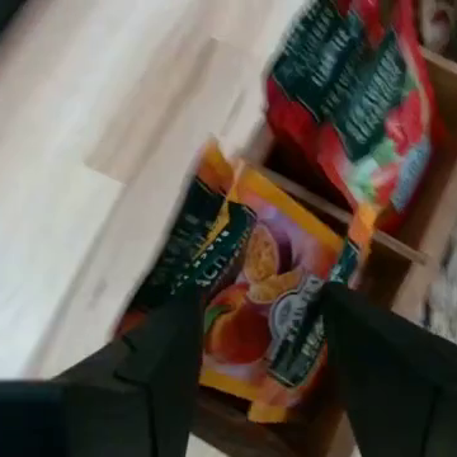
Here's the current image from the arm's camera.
forward fingertip travel left to the wooden tray seen at 429,217	48mm
forward fingertip travel left to the red sachet seen at 353,103	45mm
forward fingertip travel left to the orange tea sachet seen at 245,286	11mm
the red sachet seen at 353,103 left-right relation to gripper	right
the wooden tray seen at 429,217 left-right offset from the fingertips	right: 64mm
side offset from the fingertips to the orange tea sachet seen at 245,286	left: 5mm
